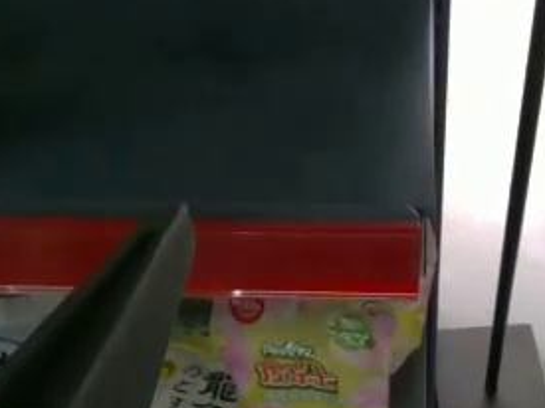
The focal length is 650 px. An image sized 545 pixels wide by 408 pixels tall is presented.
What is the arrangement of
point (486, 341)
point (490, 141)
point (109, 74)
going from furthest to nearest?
point (490, 141)
point (486, 341)
point (109, 74)

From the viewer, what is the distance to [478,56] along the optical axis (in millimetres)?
1899

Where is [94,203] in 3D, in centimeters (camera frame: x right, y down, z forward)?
(-8.4, 0.0, 33.7)

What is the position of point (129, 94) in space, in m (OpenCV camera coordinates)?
(-0.082, -0.064, 0.413)

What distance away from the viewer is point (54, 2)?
52.7cm

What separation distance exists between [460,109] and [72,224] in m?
1.57

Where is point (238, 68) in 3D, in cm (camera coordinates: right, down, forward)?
(-1.9, -8.4, 42.1)

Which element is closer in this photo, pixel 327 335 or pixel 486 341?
pixel 327 335

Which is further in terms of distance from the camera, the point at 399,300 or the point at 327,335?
the point at 327,335

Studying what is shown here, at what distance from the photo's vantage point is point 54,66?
453mm

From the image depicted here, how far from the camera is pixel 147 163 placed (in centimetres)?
35.7

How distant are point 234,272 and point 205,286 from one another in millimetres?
17

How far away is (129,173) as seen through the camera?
353mm

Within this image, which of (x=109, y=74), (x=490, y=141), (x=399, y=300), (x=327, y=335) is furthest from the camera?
(x=490, y=141)

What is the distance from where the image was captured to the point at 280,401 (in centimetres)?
59.5

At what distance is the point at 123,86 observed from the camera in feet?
1.39

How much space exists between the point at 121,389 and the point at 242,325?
1.616 ft

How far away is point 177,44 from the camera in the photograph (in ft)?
1.50

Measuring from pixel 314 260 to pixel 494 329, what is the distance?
83.0 cm

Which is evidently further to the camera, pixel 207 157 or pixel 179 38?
pixel 179 38

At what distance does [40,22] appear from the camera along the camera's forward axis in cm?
50.5

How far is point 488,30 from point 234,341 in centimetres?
168.2

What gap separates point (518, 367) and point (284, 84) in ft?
3.16
